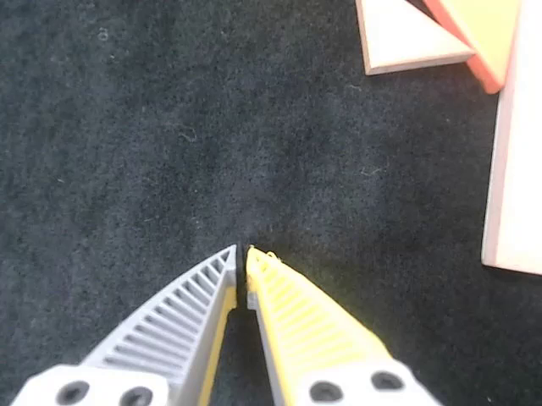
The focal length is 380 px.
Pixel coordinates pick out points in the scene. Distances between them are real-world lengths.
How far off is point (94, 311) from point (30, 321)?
0.075 ft

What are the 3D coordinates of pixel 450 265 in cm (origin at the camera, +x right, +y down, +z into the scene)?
(6.3, 2.2, 12.8)

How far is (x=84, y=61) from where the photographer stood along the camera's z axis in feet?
0.459

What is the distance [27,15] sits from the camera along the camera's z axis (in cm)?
14.3

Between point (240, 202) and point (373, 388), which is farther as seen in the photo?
point (240, 202)

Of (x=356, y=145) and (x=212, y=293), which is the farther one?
(x=356, y=145)

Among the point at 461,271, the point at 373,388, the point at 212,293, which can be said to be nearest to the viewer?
the point at 373,388

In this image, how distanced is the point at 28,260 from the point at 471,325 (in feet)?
0.494

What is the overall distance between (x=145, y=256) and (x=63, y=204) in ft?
0.113

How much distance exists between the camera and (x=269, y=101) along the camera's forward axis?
0.445 feet

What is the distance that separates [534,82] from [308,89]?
0.071 metres

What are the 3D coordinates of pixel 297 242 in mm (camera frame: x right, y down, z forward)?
(12, 15, 131)

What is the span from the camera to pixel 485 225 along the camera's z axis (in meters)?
0.128

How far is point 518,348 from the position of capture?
125mm

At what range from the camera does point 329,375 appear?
0.242ft

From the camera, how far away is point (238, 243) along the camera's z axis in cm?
13.1

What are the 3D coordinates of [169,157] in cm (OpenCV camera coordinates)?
(-3.2, -1.4, 13.5)

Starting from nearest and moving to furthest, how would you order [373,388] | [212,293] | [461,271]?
[373,388] → [212,293] → [461,271]

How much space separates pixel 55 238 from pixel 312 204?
90 millimetres

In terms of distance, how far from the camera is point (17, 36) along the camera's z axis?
0.142 metres

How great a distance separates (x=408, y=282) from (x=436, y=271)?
0.033 ft

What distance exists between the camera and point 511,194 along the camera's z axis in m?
0.119

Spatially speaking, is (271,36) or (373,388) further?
(271,36)
